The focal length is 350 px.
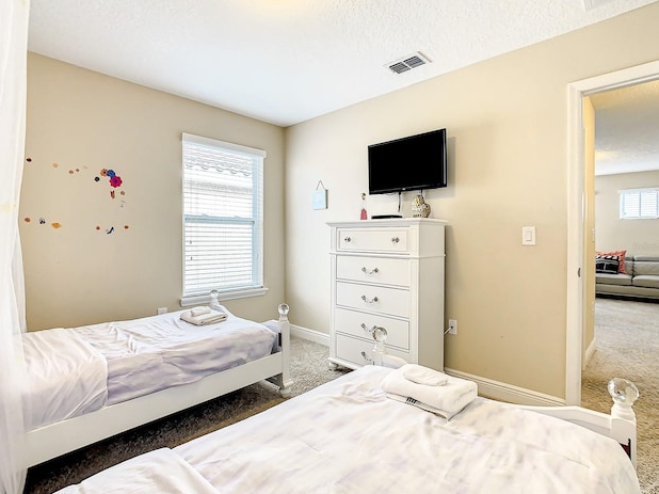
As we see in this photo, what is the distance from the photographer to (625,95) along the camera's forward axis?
3.20 meters

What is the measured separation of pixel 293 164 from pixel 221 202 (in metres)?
0.98

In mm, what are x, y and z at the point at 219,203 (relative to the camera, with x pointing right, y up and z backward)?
(-1152, 457, -3690)

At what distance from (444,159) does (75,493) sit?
2.73 metres

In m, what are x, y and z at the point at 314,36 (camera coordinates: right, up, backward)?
(-0.10, 1.39, -2.32)

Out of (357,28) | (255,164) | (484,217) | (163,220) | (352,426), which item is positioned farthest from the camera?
(255,164)

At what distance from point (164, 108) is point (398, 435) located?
333 cm

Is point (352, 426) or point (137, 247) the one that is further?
point (137, 247)

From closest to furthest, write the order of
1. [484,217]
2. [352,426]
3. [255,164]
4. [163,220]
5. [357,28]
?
[352,426]
[357,28]
[484,217]
[163,220]
[255,164]

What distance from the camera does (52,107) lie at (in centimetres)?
267

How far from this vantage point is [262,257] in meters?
4.06

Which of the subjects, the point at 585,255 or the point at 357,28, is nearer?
the point at 357,28

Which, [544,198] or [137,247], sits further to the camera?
[137,247]

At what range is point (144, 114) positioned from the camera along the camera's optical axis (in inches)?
123

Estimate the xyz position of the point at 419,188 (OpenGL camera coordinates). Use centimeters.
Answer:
(74, 48, -290)

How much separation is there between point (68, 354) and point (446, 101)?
3.05 metres

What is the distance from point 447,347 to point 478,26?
7.55 ft

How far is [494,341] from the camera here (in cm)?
262

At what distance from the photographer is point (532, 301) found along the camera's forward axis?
8.04 feet

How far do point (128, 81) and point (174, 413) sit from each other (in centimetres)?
269

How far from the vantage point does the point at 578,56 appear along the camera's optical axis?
2.23 metres

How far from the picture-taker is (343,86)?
3118 mm

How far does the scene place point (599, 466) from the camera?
3.05 feet
